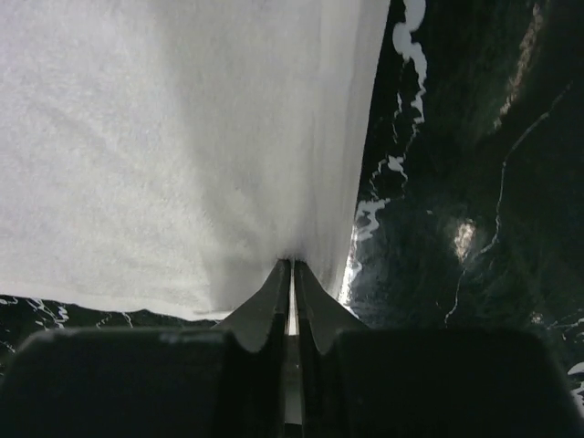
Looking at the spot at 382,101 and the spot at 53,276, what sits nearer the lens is the spot at 382,101.
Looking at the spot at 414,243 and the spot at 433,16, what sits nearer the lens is the spot at 433,16.
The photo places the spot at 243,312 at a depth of 92 mm.
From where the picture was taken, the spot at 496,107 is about 97 mm away.
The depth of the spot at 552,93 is 93 mm.
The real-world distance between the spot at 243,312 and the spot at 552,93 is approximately 99 mm.
